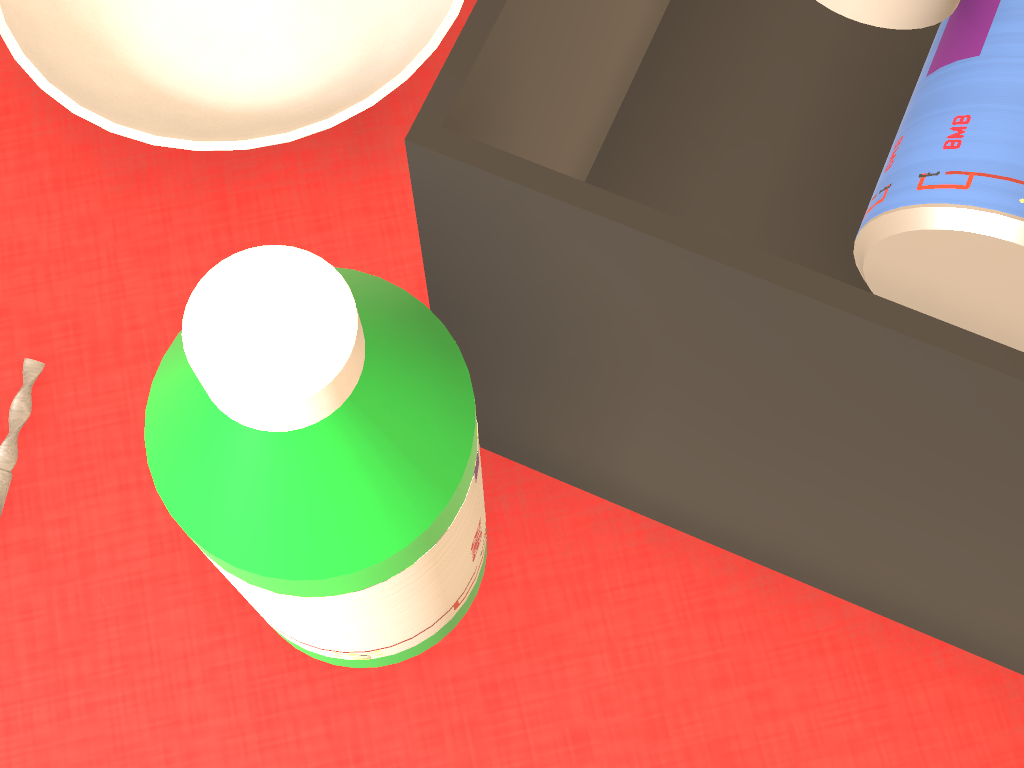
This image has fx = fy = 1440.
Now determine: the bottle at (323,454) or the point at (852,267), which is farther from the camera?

The point at (852,267)

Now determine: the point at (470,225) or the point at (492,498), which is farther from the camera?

The point at (492,498)

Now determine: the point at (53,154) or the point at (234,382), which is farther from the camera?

The point at (53,154)

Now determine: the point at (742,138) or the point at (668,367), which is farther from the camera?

The point at (742,138)

